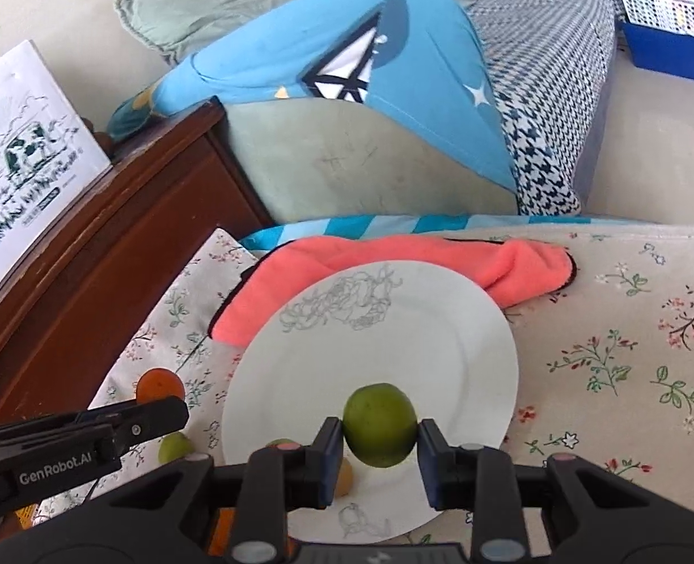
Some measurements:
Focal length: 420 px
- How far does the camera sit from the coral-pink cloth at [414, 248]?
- The camera sees the coral-pink cloth at [414, 248] at a depth of 0.328 m.
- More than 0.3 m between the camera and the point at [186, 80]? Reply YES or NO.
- YES
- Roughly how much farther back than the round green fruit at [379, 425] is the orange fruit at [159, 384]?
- Along the viewing axis, the orange fruit at [159, 384] lies beyond the round green fruit at [379, 425] by 0.084 m.
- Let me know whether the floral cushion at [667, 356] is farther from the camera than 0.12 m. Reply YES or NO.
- YES
